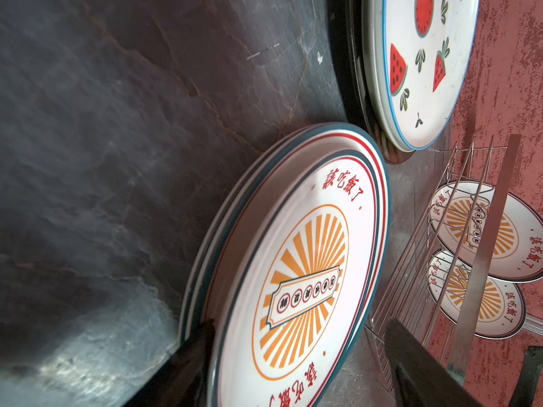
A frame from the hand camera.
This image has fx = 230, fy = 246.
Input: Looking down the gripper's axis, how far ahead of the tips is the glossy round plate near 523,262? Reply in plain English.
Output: The approach-axis offset between the TCP and the glossy round plate near 523,262 is 19.8 cm.
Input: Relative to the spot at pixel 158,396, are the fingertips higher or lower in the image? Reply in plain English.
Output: In the image, the fingertips appear higher than the spot at pixel 158,396.
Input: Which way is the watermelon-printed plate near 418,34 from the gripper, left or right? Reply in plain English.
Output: In the photo, the watermelon-printed plate near 418,34 is found to the right of the gripper.
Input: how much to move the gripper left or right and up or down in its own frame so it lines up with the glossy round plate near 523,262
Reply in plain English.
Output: Aligning the claw with the glossy round plate near 523,262 in gripper coordinates takes 32.8 cm right and 13.6 cm down.
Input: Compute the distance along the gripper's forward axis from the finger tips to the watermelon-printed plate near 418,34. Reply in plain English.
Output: The forward distance from the fingertips along the gripper's axis to the watermelon-printed plate near 418,34 is 17.5 cm.
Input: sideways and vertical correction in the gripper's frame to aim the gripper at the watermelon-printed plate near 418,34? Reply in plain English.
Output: To line the gripper up with the watermelon-printed plate near 418,34 in its own frame, it should move 10.4 cm right and 12.0 cm up.
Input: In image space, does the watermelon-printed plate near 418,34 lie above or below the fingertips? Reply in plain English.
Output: The watermelon-printed plate near 418,34 appears above the fingertips in the photo.
